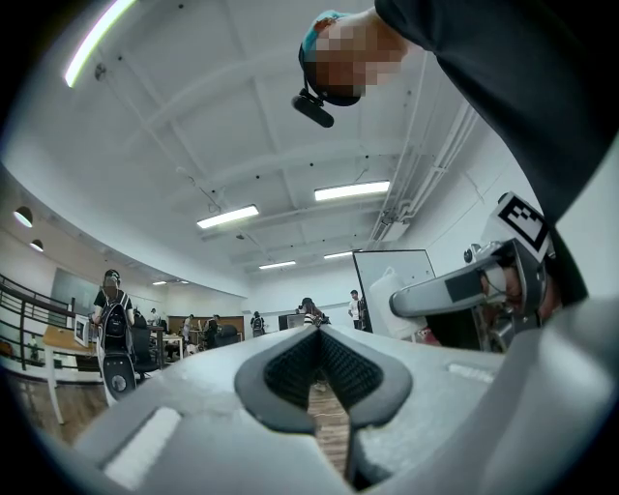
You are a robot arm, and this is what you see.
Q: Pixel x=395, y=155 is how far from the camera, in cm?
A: Approx. 230.6 cm.
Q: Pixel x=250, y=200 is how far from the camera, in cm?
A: Approx. 293.3 cm.
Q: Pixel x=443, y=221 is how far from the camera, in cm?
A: Approx. 242.7 cm.
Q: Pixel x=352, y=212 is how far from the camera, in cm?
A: Approx. 329.6 cm.
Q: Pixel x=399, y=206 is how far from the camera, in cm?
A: Approx. 281.1 cm.
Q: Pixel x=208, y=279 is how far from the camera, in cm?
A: Approx. 341.6 cm.
